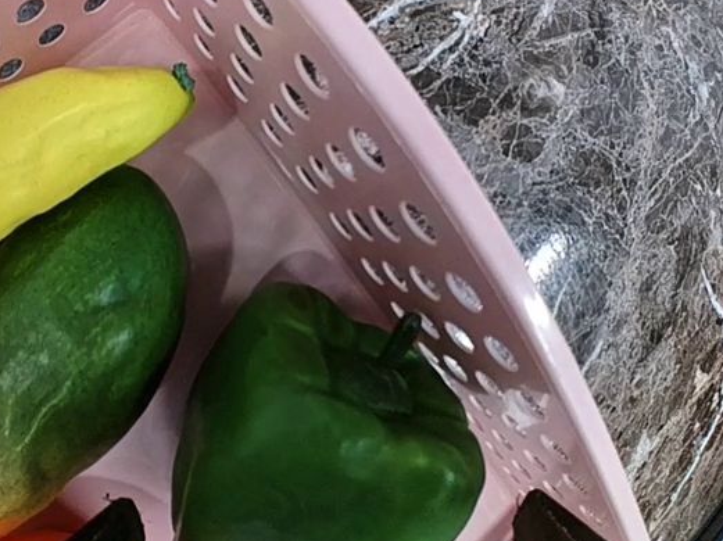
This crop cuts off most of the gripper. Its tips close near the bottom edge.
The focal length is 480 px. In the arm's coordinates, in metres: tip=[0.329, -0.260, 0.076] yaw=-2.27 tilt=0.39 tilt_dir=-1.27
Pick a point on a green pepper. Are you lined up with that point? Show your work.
Green pepper: at (318, 452)
Spot straight below the gripper: (331, 526)
Offset right in the picture ≈ -0.004 m
Offset up in the picture ≈ 0.023 m
Picture right, in the arm's axes = (cos(yaw), sin(yaw)) = (cos(-2.27), sin(-2.27)) = (-0.644, -0.765)
Picture up, in the arm's axes = (-sin(yaw), cos(yaw)) = (0.765, -0.644)
Move = offset right · picture right + offset up · picture up = -0.004 · (-0.644, -0.765) + 0.023 · (0.765, -0.644) = (0.020, -0.012) m
Target = tip + move = (0.329, -0.260) + (0.020, -0.012) = (0.349, -0.272) m
Length of the move = √(0.020² + (-0.012)²) = 0.023 m
Lined up (within 0.02 m)? 0.023 ≥ 0.02, so no
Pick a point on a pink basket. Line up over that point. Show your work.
Pink basket: at (443, 175)
Spot straight below the gripper: (331, 526)
Offset right in the picture ≈ 0.010 m
Offset up in the picture ≈ 0.070 m
Picture right, in the arm's axes = (cos(yaw), sin(yaw)) = (cos(-2.27), sin(-2.27)) = (-0.644, -0.765)
Picture up, in the arm's axes = (-sin(yaw), cos(yaw)) = (0.765, -0.644)
Move = offset right · picture right + offset up · picture up = 0.010 · (-0.644, -0.765) + 0.070 · (0.765, -0.644) = (0.047, -0.053) m
Target = tip + move = (0.329, -0.260) + (0.047, -0.053) = (0.376, -0.313) m
Length of the move = √(0.047² + (-0.053)²) = 0.071 m
Already lined up (within 0.02 m)? 0.071 ≥ 0.02, so no
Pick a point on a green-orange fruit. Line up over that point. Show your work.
Green-orange fruit: at (27, 355)
Spot straight below the gripper: (331, 526)
Offset right in the picture ≈ -0.061 m
Offset up in the picture ≈ 0.040 m
Picture right, in the arm's axes = (cos(yaw), sin(yaw)) = (cos(-2.27), sin(-2.27)) = (-0.644, -0.765)
Picture up, in the arm's axes = (-sin(yaw), cos(yaw)) = (0.765, -0.644)
Move = offset right · picture right + offset up · picture up = -0.061 · (-0.644, -0.765) + 0.040 · (0.765, -0.644) = (0.070, 0.021) m
Target = tip + move = (0.329, -0.260) + (0.070, 0.021) = (0.399, -0.239) m
Length of the move = √(0.070² + 0.021²) = 0.073 m
Already lined up (within 0.02 m)? 0.073 ≥ 0.02, so no
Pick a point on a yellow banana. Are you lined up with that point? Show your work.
Yellow banana: at (13, 147)
Spot straight below the gripper: (331, 526)
Offset right in the picture ≈ -0.058 m
Offset up in the picture ≈ 0.080 m
Picture right, in the arm's axes = (cos(yaw), sin(yaw)) = (cos(-2.27), sin(-2.27)) = (-0.644, -0.765)
Picture up, in the arm's axes = (-sin(yaw), cos(yaw)) = (0.765, -0.644)
Move = offset right · picture right + offset up · picture up = -0.058 · (-0.644, -0.765) + 0.080 · (0.765, -0.644) = (0.099, -0.007) m
Target = tip + move = (0.329, -0.260) + (0.099, -0.007) = (0.428, -0.267) m
Length of the move = √(0.099² + (-0.007)²) = 0.099 m
Lined up (within 0.02 m)? 0.099 ≥ 0.02, so no
